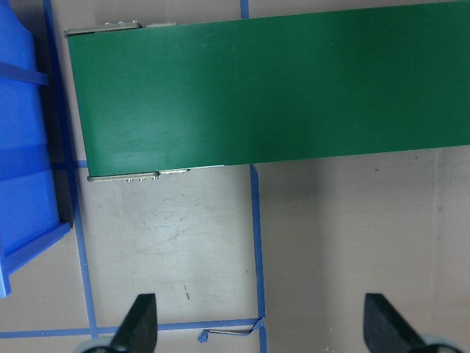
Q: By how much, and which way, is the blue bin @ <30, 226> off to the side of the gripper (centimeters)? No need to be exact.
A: left: 25
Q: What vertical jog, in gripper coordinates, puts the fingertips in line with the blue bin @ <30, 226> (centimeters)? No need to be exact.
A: down: 2
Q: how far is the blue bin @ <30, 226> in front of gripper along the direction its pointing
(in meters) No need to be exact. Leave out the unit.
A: 0.22
